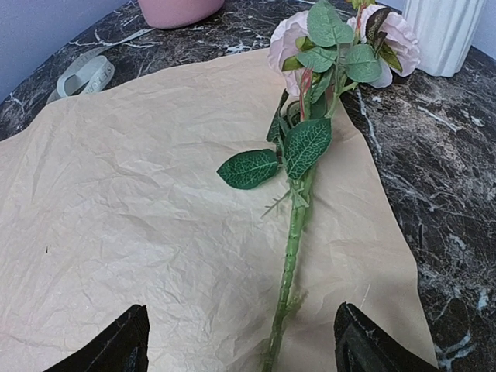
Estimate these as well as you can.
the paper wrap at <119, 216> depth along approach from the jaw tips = 0.10 m.
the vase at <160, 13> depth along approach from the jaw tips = 0.30 m.
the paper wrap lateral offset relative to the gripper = Left: 0.09 m.
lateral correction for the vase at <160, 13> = Left.
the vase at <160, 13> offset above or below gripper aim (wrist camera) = Up: 0.17 m.
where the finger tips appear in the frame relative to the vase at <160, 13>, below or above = Below.
